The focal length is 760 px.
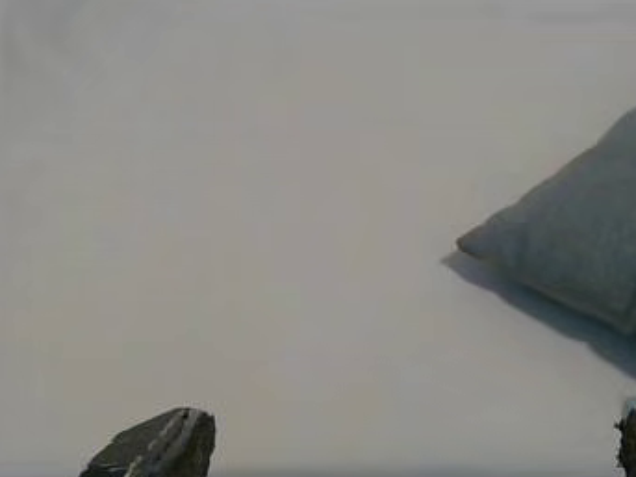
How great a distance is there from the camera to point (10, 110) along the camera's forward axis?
0.57 metres

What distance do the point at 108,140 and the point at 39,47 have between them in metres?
0.14

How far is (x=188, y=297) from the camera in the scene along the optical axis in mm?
458

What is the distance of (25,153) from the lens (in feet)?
1.78

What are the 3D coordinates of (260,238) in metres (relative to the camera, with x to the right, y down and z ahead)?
(-0.037, 0.001, 0.489)

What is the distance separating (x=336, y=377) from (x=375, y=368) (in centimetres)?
2.3

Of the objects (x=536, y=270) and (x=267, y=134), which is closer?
(x=536, y=270)

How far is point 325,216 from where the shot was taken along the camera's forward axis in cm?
50.2

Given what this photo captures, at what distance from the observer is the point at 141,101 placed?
1.902ft

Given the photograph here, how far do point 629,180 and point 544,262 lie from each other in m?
0.06

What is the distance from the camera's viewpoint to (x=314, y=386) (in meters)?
0.42

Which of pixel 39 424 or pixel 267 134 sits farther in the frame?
pixel 267 134

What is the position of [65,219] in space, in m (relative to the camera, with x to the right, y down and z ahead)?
(-0.166, -0.012, 0.499)

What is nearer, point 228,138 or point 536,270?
point 536,270

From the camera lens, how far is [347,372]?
0.43m

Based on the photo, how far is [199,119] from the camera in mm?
565

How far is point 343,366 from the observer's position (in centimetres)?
42.9

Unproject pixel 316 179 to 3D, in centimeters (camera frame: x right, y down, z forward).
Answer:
(-0.1, -4.0, 52.5)

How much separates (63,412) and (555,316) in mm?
288

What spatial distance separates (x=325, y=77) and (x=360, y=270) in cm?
19.4

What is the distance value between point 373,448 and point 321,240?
0.474 ft
